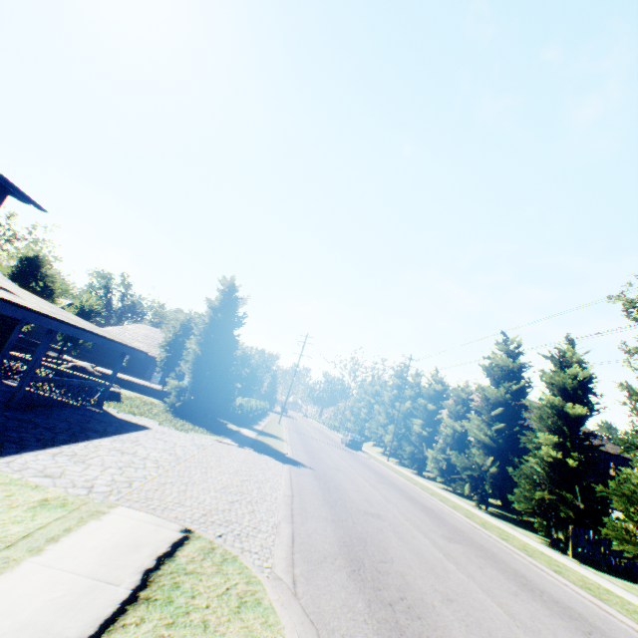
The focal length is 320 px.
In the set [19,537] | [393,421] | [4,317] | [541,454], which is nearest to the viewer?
[19,537]

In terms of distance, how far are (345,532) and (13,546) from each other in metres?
6.65

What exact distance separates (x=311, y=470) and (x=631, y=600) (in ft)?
38.0

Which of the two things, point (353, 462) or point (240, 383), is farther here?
point (240, 383)

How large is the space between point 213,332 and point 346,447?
23857mm

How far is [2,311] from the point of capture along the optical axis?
7926mm

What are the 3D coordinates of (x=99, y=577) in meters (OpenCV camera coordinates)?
(-2.55, 3.00, 3.71)

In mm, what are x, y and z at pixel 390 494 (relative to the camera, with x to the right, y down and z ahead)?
(3460, 8541, 15484)

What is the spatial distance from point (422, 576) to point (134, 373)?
47105 mm

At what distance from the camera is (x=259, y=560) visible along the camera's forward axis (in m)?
5.39

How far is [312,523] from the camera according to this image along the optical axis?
314 inches

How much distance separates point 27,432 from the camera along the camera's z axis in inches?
322

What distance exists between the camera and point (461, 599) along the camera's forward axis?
6.34 metres

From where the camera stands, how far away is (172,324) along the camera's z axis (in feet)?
91.8

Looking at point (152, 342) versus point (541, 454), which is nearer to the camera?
point (541, 454)

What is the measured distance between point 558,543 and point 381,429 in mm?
26665

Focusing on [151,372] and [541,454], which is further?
[151,372]

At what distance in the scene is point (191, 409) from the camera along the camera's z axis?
1995 centimetres

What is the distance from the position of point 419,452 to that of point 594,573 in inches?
775

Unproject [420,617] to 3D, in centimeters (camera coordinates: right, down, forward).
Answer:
(165, 487, 520)

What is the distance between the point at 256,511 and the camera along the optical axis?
7.55 m

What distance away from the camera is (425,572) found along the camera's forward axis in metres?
7.14

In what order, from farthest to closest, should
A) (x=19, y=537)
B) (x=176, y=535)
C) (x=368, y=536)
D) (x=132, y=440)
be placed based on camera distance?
(x=132, y=440) → (x=368, y=536) → (x=176, y=535) → (x=19, y=537)
